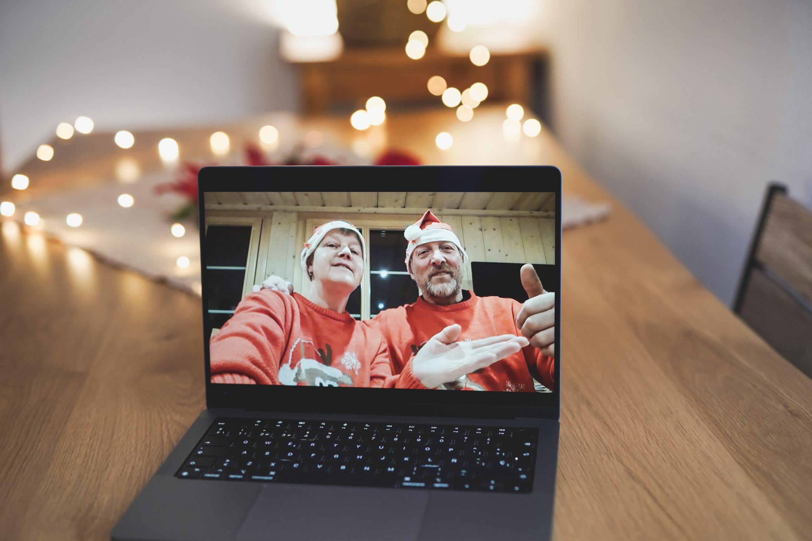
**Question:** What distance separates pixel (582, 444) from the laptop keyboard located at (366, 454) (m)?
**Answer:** 0.180 meters

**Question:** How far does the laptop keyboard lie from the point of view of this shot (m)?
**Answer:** 0.728 meters

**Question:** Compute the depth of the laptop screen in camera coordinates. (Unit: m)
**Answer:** 0.777 meters

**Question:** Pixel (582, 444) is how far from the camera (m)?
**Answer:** 0.749 meters

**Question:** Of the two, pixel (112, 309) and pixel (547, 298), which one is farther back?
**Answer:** pixel (112, 309)

